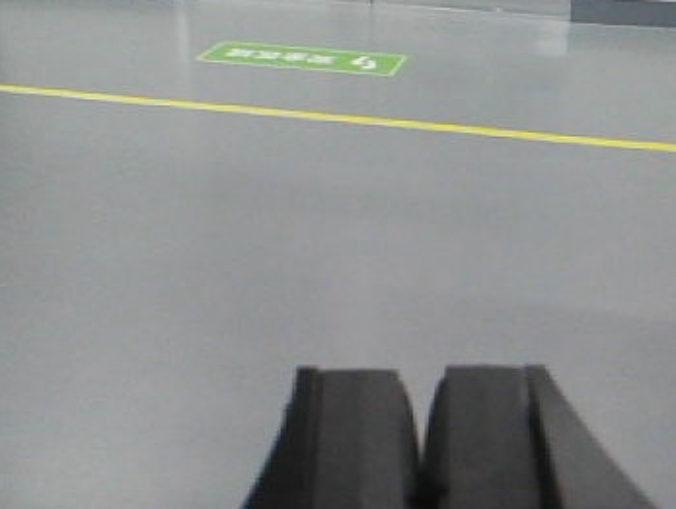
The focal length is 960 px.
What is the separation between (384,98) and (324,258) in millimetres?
1122

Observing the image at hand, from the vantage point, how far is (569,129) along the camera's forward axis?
281.6 cm

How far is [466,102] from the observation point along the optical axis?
3047 millimetres

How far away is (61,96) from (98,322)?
1.44m

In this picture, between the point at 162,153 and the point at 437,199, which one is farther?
the point at 162,153

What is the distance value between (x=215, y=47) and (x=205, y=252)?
1.68 meters

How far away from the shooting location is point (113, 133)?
9.327 ft

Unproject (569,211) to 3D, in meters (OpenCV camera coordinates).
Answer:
(0.560, -0.103, 2.309)

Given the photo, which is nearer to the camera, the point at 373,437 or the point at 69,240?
the point at 373,437

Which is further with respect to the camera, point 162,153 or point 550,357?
point 162,153

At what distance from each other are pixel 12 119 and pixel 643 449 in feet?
7.05

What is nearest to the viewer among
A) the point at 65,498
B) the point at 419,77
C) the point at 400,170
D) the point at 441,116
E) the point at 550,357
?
the point at 65,498

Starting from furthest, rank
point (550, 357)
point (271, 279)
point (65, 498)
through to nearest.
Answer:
point (271, 279), point (550, 357), point (65, 498)

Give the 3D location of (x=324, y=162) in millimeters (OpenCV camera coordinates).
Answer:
(-37, -248, 2617)

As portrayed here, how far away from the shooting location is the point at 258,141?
2.76 meters

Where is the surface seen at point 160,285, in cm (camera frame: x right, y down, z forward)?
(-36.0, 6.1, 203.2)

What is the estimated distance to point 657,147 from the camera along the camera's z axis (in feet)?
8.78

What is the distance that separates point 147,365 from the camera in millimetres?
1779

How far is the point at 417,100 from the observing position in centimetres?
307.4

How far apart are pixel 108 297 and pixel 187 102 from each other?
4.025ft

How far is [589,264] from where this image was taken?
6.788 feet

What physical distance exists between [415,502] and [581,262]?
204.0 centimetres

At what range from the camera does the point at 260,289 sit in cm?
200.4
